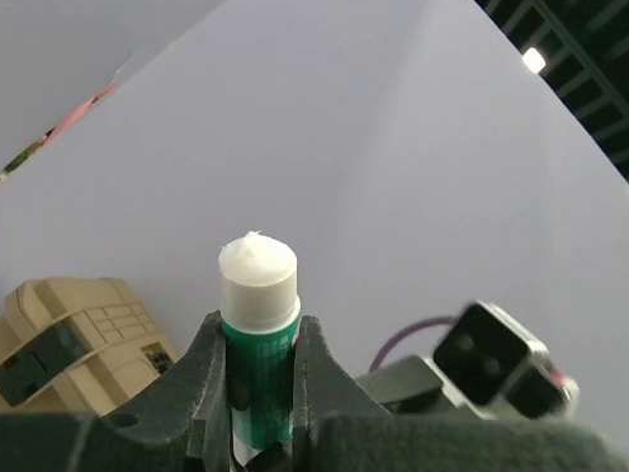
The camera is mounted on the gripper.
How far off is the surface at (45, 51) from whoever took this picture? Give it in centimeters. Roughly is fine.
71 centimeters

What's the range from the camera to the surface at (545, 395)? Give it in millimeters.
234 millimeters

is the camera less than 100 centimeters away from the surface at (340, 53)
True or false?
true

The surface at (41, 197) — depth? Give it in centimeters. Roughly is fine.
86 centimeters

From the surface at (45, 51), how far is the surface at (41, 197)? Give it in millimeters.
268 millimeters

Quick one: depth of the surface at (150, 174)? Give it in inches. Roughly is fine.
34 inches

